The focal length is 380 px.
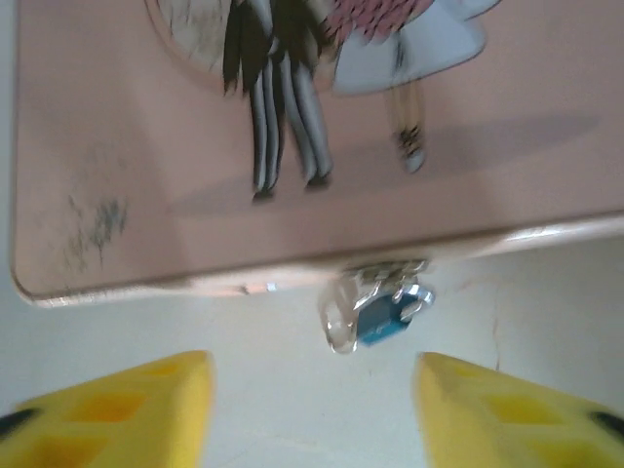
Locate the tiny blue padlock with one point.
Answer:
(382, 318)

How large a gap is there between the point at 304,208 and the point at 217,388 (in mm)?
135

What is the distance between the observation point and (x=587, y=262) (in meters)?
0.15

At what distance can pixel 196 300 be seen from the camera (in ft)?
0.67

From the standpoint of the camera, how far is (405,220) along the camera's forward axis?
91 mm

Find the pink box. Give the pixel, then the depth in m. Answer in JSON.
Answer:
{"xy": [312, 128], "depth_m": 0.101}

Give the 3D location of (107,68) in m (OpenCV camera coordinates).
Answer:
(-0.067, -0.055, 0.126)

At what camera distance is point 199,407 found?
0.08 m

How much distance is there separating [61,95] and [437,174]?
127 mm

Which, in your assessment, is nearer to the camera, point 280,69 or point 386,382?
point 280,69

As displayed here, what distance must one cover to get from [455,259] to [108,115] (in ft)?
0.47

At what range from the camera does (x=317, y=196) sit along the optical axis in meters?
0.10

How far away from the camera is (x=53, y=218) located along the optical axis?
12.6 centimetres

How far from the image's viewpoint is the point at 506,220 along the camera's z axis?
0.277 ft

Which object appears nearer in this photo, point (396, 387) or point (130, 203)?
point (130, 203)

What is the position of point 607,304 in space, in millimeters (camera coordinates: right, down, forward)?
(113, 27, 144)

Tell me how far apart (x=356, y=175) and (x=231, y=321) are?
0.13 m

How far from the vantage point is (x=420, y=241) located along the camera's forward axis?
0.294 feet
